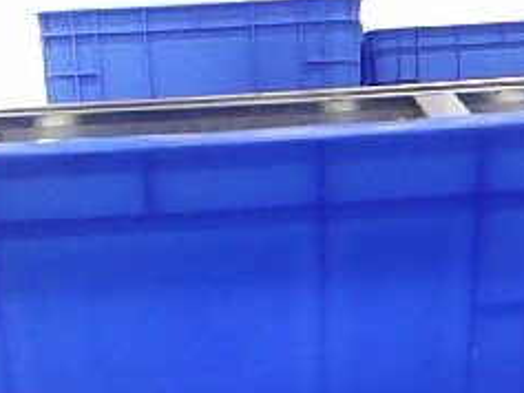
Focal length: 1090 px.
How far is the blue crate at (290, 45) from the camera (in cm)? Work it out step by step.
Physical size ≈ 42.7 cm
Opposite edges: (44, 58), (358, 41)
Apparent size = √((358 − 44)² + (58 − 41)²) = 314 px
Depth = focal length × physical size / apparent size = 1090 × 42.7 / 314 = 148.2 cm
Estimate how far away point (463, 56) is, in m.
1.84
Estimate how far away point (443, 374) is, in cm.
47.9
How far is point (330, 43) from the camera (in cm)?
149.2
